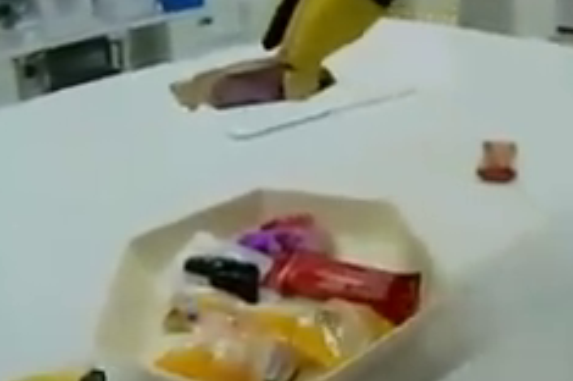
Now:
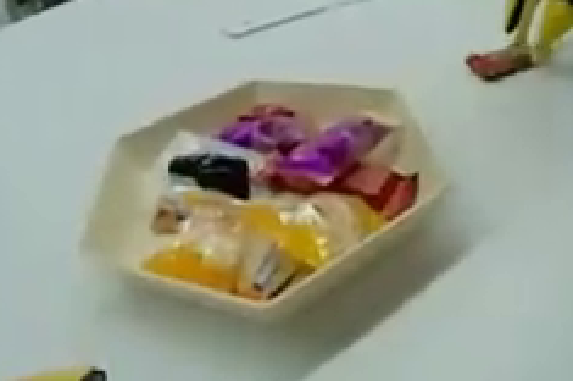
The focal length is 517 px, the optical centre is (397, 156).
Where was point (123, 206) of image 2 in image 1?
[135, 304]
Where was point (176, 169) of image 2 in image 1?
[192, 268]
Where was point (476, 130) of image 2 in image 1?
[476, 238]
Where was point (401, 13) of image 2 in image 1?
[403, 118]
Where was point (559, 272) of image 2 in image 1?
[555, 374]
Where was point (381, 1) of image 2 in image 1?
[384, 105]
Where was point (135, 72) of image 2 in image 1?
[144, 165]
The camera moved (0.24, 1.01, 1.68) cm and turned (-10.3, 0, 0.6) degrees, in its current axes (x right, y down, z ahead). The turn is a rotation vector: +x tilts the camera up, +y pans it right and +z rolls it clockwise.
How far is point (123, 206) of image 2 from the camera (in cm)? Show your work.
In image 1: (135, 304)
Lens distortion: too large to triangulate
Estimated depth: about 28.4 cm
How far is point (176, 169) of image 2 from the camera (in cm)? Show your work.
In image 1: (192, 268)
Lens distortion: too large to triangulate
Estimated depth: about 29.8 cm
